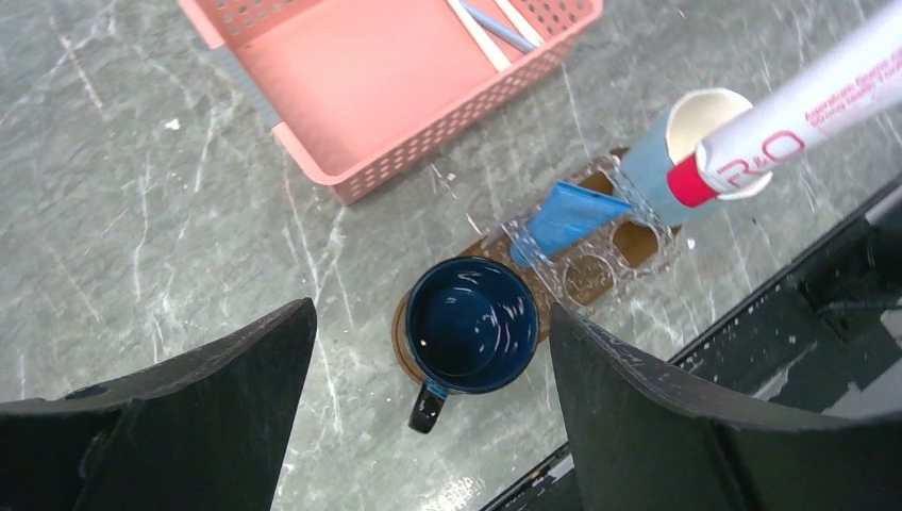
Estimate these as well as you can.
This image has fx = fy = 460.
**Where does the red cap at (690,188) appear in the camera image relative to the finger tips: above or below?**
In the camera image, the red cap at (690,188) is above the finger tips.

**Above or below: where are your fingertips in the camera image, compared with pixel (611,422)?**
The fingertips appear above pixel (611,422) in the camera image.

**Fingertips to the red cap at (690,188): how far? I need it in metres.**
I'd put it at 0.177 metres.

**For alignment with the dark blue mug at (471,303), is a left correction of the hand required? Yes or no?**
no

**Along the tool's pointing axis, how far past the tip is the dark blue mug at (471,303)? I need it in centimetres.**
12.3 centimetres.

